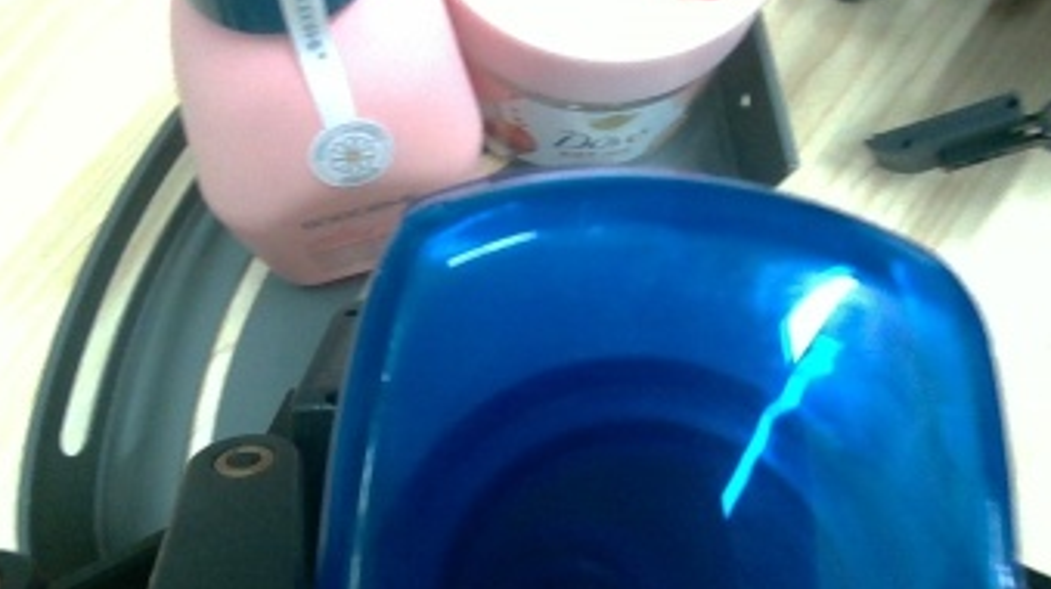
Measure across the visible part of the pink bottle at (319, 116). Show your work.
Real size ≈ 6.4 cm
Edges: (187, 124), (475, 107)
Size in pixels = √((475 - 187)² + (124 - 107)²) = 289 px
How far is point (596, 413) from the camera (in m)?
0.068
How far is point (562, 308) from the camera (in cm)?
7.0
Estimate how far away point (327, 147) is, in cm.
13.9
